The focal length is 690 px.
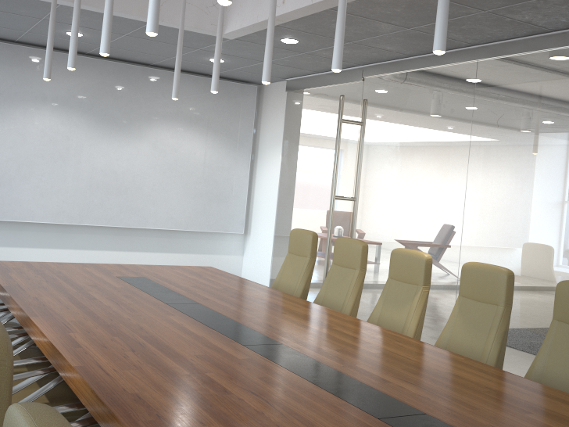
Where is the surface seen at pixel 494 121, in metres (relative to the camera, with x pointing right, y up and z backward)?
(2.16, 0.95, -7.17)

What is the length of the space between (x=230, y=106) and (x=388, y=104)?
3.41 metres

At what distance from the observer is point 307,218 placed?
10.1 metres

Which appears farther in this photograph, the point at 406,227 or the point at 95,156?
the point at 95,156

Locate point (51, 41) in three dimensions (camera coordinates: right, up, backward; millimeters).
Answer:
(-2254, 1664, -6568)

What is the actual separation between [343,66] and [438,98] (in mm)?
1839

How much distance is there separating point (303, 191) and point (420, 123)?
2592 millimetres

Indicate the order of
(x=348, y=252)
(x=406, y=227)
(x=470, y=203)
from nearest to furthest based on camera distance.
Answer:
(x=348, y=252) < (x=470, y=203) < (x=406, y=227)

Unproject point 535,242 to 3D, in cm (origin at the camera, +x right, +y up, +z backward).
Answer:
(237, -27, -666)

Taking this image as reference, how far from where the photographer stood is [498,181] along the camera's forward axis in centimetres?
708

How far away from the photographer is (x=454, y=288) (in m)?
7.53

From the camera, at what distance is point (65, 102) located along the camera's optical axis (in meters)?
9.90

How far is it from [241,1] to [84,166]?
13.0 ft

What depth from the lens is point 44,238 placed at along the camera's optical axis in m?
10.1

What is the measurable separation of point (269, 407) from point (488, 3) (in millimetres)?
4269

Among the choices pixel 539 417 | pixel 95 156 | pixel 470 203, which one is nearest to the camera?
pixel 539 417

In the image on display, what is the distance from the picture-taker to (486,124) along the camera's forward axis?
23.8 feet

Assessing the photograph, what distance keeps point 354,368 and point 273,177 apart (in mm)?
7592

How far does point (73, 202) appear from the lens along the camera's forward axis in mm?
10091

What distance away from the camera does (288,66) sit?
31.6 ft

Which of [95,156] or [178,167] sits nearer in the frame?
[95,156]

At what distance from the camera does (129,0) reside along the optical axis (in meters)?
7.25

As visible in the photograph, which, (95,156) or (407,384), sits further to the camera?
(95,156)
